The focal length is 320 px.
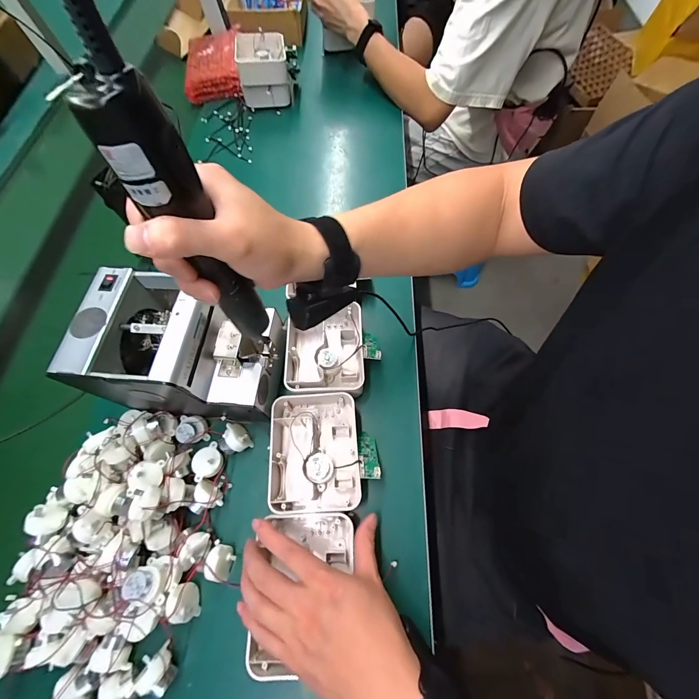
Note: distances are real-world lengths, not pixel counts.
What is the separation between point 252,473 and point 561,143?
5.626ft

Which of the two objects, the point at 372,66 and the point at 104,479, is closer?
the point at 104,479

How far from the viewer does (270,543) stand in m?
0.291

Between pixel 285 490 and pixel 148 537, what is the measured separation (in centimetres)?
14.4

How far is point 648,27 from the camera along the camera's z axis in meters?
1.199

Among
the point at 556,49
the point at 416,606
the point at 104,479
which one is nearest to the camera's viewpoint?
the point at 416,606

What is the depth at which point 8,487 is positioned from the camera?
0.471 meters

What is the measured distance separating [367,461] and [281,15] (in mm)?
990

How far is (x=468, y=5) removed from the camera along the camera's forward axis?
1.748ft

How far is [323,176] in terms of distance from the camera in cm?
60.0

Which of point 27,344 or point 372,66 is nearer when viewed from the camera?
point 27,344

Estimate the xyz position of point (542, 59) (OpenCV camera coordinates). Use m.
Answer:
(0.399, -0.599, 0.657)

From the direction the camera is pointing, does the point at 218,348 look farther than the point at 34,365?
No

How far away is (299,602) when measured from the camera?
0.262 metres

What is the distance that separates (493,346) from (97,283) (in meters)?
0.558

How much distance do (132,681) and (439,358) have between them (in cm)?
51.8

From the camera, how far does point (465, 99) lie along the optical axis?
2.027 feet

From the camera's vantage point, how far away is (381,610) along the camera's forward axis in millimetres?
258

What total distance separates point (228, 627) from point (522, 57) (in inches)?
40.11

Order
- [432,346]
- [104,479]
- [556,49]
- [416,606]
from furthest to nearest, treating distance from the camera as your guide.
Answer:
[556,49], [432,346], [104,479], [416,606]

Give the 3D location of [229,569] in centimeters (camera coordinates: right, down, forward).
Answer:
(-13.1, 23.9, 34.6)

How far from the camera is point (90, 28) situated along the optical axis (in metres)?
0.126

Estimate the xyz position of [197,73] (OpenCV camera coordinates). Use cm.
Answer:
(-32.6, -59.3, 68.4)
